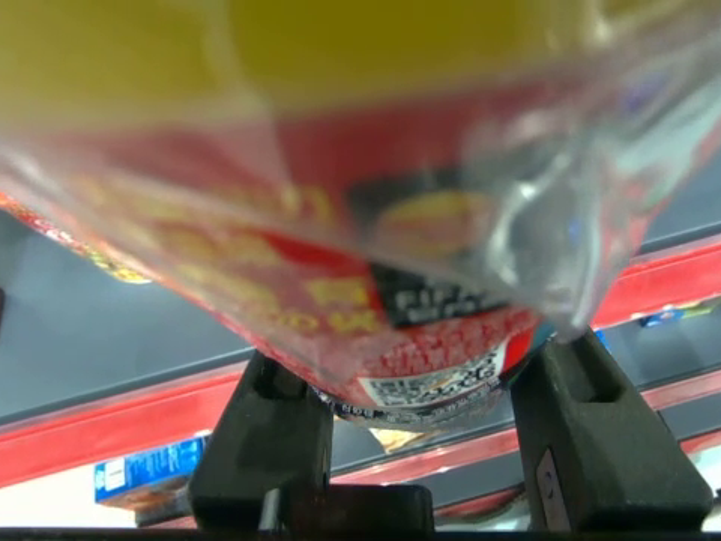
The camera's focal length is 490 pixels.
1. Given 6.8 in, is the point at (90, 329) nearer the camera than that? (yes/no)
No
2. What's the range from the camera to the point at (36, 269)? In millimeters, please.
342 mm
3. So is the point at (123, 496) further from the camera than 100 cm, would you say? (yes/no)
No
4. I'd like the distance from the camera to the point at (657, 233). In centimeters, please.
28.9 cm
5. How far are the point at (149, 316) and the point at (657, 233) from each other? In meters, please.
0.317 m
